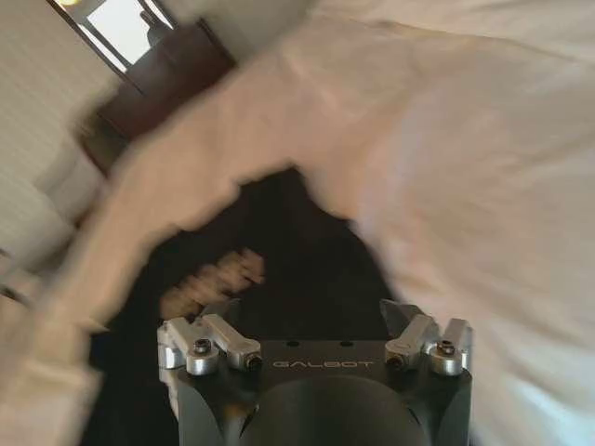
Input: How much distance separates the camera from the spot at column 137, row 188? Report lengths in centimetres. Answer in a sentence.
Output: The spot at column 137, row 188 has a depth from the camera of 131 cm.
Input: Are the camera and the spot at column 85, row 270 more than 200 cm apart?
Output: Nope.
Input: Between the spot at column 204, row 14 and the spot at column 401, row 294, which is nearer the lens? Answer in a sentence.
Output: Of the spot at column 401, row 294 and the spot at column 204, row 14, the lower depth value goes to the spot at column 401, row 294.
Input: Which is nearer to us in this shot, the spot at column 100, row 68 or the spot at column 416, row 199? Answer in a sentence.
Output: Comparing how far the spot at column 100, row 68 and the spot at column 416, row 199 are from the camera, the nearer is the spot at column 416, row 199.
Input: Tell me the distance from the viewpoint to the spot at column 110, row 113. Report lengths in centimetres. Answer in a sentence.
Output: The distance between the lens and the spot at column 110, row 113 is 296 cm.
